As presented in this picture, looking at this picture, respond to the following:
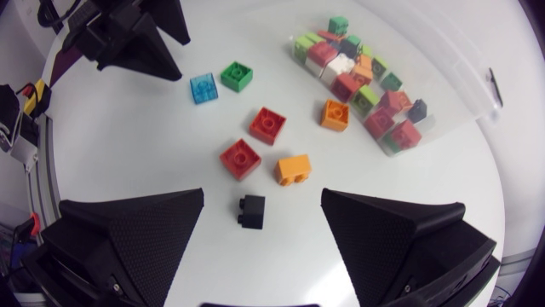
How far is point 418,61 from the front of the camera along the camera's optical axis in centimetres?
12.2

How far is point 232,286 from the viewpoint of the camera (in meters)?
0.163

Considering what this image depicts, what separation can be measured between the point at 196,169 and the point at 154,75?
0.114 metres

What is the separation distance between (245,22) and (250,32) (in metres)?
0.040

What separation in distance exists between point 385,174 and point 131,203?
274mm

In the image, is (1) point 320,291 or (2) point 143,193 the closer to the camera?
(1) point 320,291

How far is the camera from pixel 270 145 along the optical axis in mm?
230

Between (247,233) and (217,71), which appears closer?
(247,233)

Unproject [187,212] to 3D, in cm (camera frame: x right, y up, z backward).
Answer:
(-3.7, -3.3, -8.3)

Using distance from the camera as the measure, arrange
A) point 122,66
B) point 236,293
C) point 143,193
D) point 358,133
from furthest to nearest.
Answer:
point 358,133 > point 143,193 > point 236,293 > point 122,66

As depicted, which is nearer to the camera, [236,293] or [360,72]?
[236,293]

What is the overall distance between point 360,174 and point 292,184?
92 millimetres

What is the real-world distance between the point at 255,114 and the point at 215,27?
21.9cm

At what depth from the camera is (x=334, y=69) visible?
0.234 metres

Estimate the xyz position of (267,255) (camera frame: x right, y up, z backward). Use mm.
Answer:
(3, -118, -181)

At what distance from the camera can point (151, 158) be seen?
0.212 meters

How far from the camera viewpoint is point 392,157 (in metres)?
0.235

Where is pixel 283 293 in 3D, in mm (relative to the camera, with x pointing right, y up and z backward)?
(21, -162, -163)

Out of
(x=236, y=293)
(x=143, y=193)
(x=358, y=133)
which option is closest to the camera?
(x=236, y=293)

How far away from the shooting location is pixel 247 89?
26.1 centimetres

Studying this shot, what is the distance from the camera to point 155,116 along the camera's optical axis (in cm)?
23.6

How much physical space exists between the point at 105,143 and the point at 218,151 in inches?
7.10

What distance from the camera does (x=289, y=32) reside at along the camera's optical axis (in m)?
0.325
